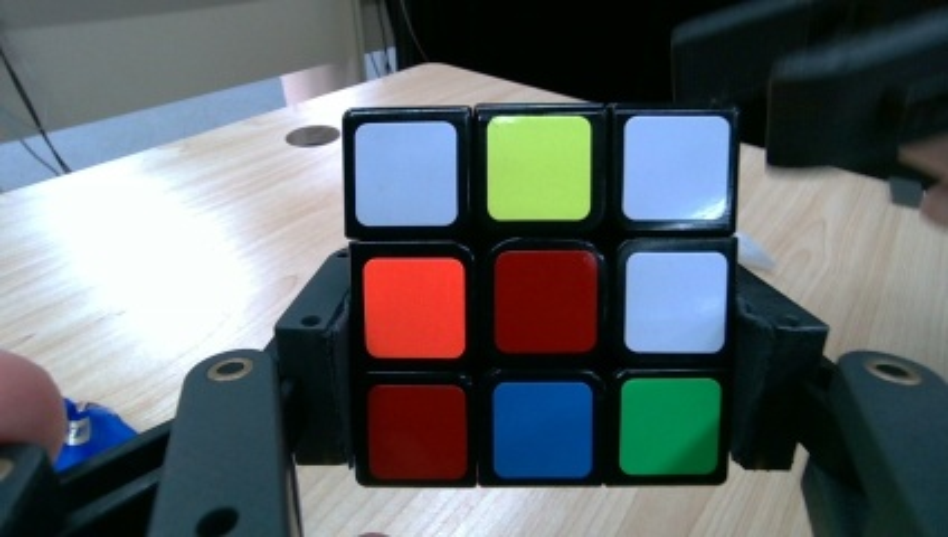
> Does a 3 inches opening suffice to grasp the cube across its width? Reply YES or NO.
YES
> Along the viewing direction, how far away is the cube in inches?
approximately 3.0 inches
